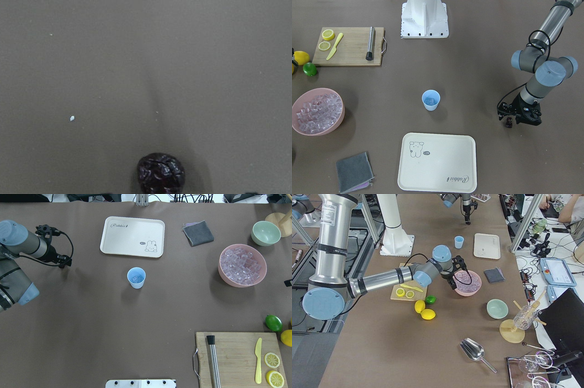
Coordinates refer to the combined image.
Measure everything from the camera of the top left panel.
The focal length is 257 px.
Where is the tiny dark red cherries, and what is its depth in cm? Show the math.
Pixel: (160, 173)
Opposite edges: (137, 173), (184, 173)
Size in the image = 184 - 137 = 47 px
Real size: about 2.8 cm
Depth = focal length * real size / size in the image = 257 * 2.8 / 47 = 15.3 cm
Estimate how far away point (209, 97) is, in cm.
18.1
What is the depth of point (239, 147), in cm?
17.5
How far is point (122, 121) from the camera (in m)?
0.173
